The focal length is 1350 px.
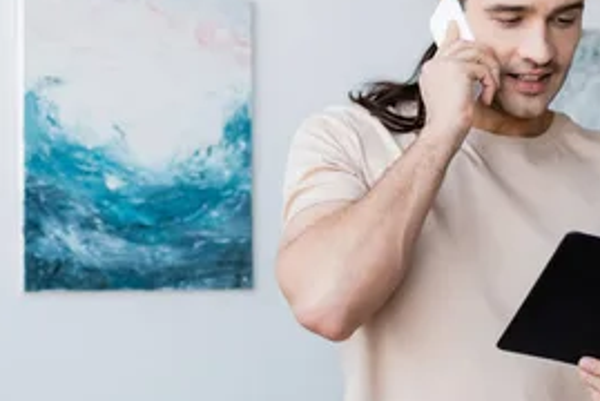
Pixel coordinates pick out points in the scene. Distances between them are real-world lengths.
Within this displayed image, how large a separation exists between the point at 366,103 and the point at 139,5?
124 cm

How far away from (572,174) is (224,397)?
1368 mm

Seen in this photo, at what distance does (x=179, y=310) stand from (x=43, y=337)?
0.97 feet

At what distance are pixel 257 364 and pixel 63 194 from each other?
21.9 inches

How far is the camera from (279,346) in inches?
112

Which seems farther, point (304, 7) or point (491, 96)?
point (304, 7)

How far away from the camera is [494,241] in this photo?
1.48 metres

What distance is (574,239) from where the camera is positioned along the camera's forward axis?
50.7 inches

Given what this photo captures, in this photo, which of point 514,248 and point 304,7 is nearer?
point 514,248

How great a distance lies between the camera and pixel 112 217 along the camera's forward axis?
264cm

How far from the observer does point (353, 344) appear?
1456 millimetres

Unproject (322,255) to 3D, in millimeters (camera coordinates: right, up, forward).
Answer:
(23, -56, 1387)

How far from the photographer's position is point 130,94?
2.67 meters

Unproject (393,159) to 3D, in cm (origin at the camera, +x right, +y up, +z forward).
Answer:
(10, 5, 150)

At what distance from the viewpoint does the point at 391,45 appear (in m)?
3.04

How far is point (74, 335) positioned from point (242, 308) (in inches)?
14.7

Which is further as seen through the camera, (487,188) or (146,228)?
(146,228)

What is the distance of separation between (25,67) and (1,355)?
55 centimetres

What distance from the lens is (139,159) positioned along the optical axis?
2.68 metres

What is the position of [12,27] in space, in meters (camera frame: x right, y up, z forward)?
(-0.55, 0.33, 2.57)

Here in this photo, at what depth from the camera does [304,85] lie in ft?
9.54
